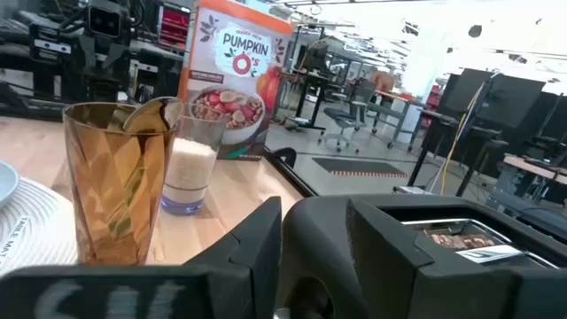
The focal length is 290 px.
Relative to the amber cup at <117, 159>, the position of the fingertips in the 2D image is lower.
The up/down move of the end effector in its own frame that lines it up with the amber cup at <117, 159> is 2.3 centimeters down.
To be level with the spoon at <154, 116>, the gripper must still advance 15.7 centimeters.
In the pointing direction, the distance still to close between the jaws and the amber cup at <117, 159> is 11.8 centimeters.
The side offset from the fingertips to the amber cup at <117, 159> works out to 14.7 centimeters left.
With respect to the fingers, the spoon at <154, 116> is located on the left.
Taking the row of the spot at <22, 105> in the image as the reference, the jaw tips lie below it.
